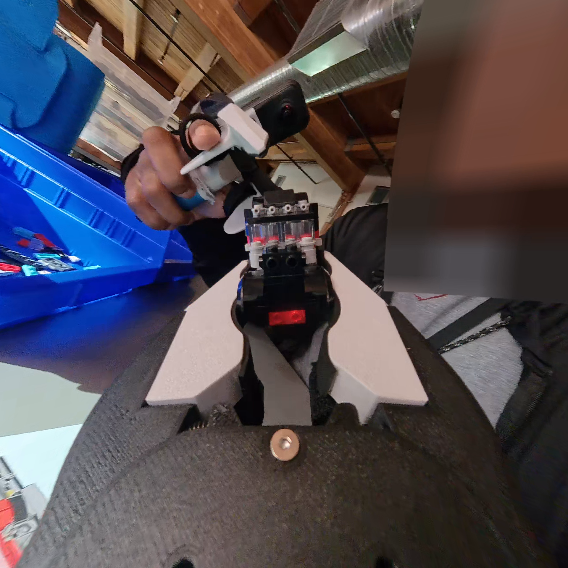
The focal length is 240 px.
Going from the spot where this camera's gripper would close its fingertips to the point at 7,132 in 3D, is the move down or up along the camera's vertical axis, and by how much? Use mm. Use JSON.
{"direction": "up", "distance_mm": 169}

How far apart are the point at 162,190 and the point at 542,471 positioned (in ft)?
1.31

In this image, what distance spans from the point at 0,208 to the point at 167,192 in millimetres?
274

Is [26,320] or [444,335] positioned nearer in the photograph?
[26,320]

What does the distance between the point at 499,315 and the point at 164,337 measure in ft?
1.10

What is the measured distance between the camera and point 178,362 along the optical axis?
0.07m

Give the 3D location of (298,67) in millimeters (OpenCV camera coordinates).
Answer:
(121, -1870, 2056)

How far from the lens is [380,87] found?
9.622ft

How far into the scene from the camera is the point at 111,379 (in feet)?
0.61

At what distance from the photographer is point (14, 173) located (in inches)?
11.72

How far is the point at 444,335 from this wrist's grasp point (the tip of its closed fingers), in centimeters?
23.9

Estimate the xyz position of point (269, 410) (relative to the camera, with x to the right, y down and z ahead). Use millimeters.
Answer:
(-16, 140, 263)

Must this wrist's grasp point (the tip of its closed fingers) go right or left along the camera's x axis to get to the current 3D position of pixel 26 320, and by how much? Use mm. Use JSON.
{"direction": "left", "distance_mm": 198}

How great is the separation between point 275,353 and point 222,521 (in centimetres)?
38.7

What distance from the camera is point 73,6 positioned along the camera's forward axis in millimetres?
4740

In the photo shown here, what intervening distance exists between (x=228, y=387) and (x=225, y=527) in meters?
0.03

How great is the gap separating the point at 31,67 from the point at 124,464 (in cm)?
58.2

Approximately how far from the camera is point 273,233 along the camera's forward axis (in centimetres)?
11.3

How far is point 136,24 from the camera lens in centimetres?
429.7

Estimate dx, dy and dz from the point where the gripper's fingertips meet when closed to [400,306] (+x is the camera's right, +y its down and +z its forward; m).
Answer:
(0.160, 0.048, 0.174)

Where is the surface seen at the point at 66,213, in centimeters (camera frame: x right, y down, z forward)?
(-28.0, -9.1, 30.6)

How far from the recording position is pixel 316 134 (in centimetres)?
404.2

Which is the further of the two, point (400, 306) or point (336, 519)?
point (400, 306)

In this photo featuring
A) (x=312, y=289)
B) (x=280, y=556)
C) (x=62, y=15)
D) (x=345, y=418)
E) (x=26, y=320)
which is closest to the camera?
(x=280, y=556)

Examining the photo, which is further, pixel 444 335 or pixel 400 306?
pixel 400 306

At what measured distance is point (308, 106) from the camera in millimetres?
3771

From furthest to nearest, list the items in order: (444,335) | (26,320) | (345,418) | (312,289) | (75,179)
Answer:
(75,179) → (444,335) → (26,320) → (312,289) → (345,418)
